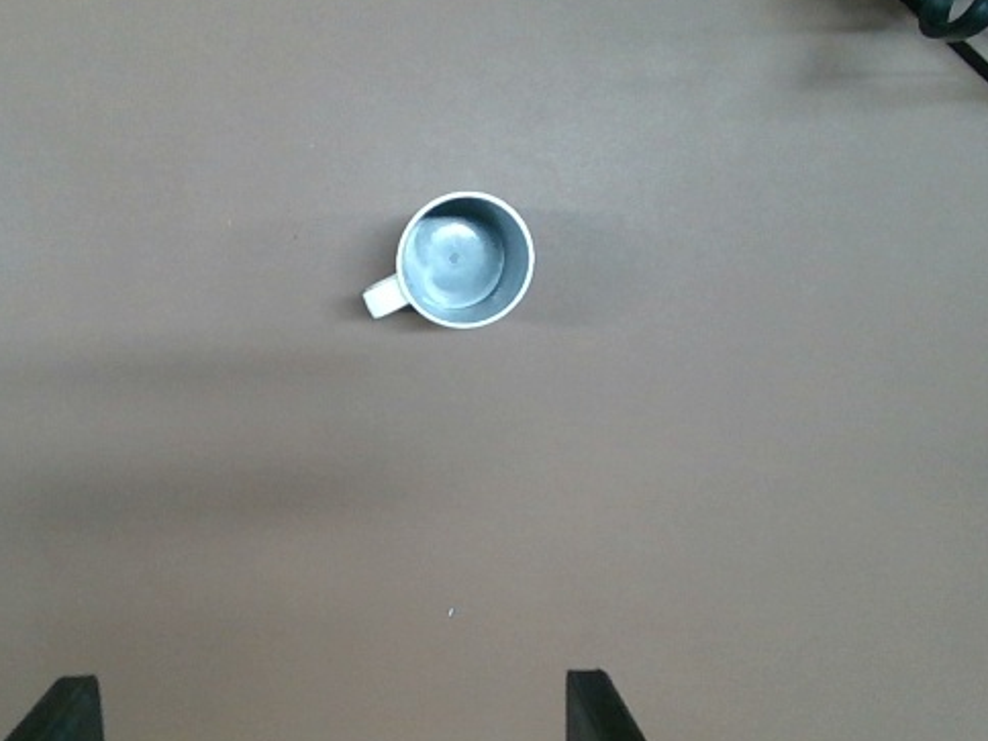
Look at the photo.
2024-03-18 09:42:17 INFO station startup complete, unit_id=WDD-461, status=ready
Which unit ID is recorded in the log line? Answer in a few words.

WDD-461

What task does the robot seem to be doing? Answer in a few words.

Reaching to pick up a mug

Is the mug near (462, 260) to the gripper's left or to its right?

right

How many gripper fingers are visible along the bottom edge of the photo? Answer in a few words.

Two gripper fingers

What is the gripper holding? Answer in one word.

Nothing

In the direction the gripper is pointing, how far off is the mug near (462, 260)?

around 42.2 cm

